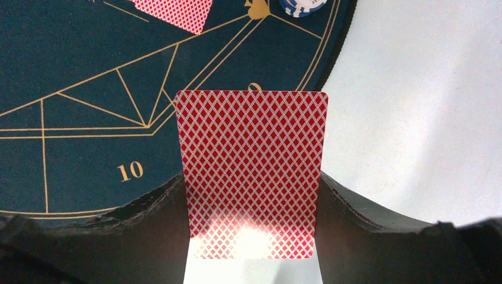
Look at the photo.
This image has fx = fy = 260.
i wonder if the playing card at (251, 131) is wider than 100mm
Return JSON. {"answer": false}
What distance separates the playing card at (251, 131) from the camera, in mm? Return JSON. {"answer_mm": 109}
